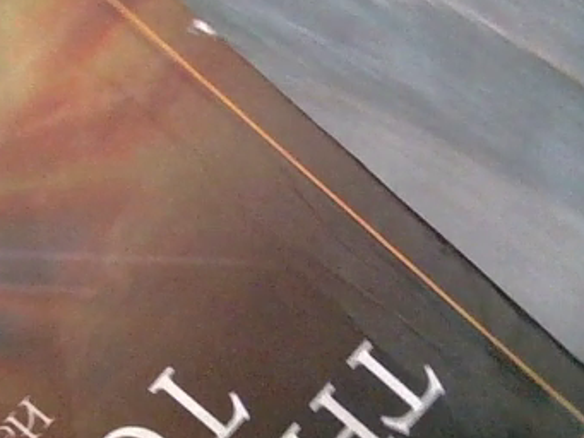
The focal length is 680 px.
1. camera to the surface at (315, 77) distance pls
Around 106 millimetres
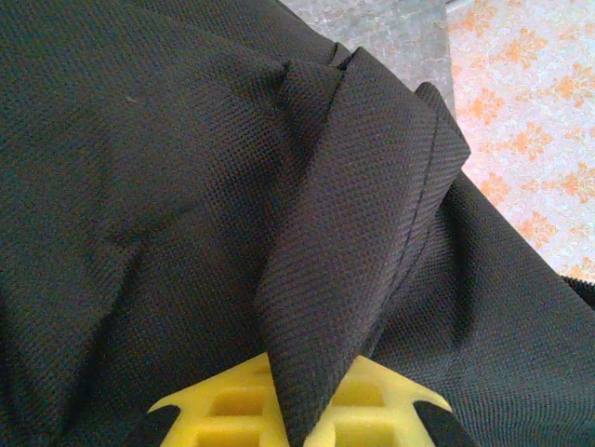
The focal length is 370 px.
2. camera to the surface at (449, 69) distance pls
Around 587 millimetres
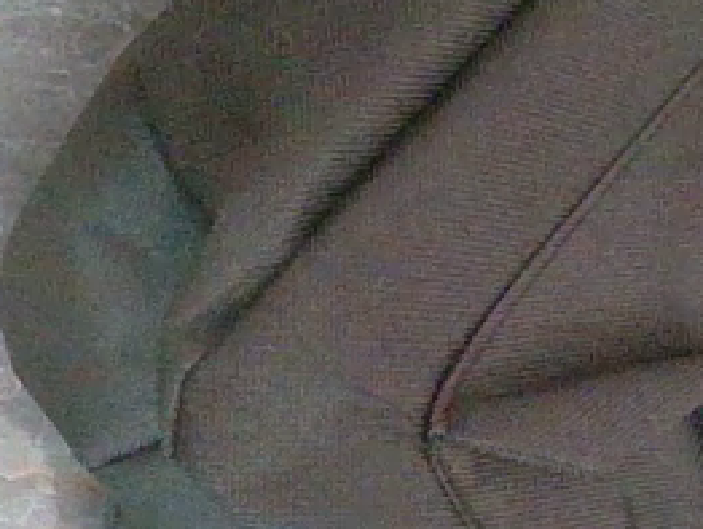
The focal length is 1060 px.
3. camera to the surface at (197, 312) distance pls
Around 155 millimetres
